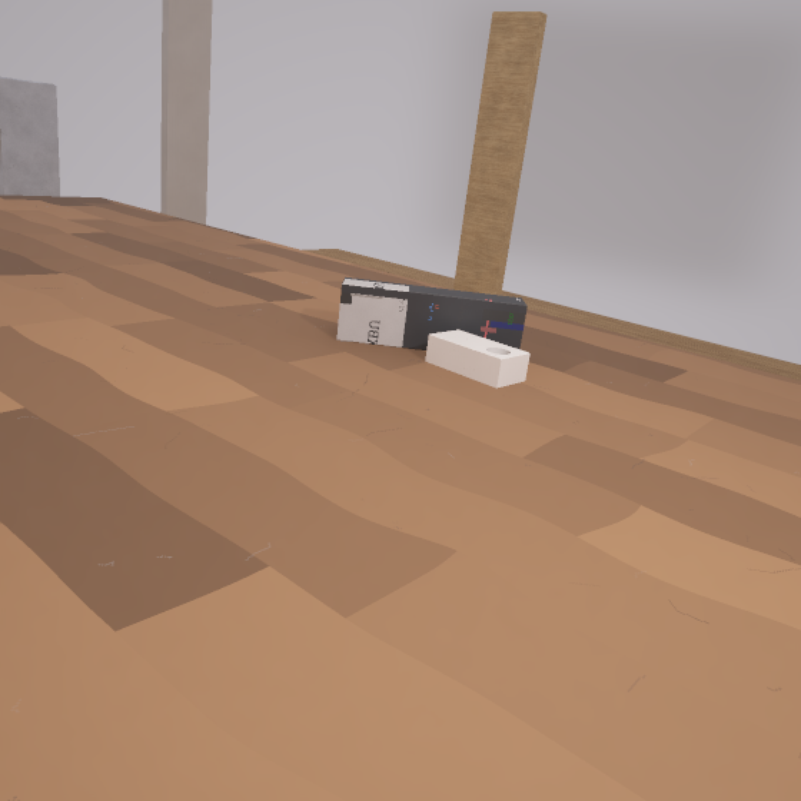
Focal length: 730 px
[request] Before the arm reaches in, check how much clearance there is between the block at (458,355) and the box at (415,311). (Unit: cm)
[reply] ~0.5 centimeters
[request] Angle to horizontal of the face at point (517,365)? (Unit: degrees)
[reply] ~90 degrees
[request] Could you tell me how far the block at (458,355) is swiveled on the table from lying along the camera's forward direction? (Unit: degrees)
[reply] ~48 degrees
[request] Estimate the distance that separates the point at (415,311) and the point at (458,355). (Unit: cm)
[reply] ~6.4 centimeters
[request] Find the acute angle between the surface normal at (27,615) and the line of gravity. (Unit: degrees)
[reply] ~0 degrees
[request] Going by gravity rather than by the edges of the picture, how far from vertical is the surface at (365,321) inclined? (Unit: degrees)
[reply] ~0 degrees
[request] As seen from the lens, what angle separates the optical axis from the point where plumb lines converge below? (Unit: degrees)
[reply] ~71 degrees
